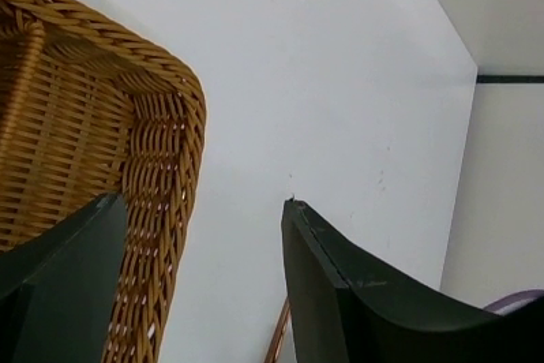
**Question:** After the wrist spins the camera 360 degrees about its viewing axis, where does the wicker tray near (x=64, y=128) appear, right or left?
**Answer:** left

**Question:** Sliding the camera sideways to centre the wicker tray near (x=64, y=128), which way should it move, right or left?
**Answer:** left

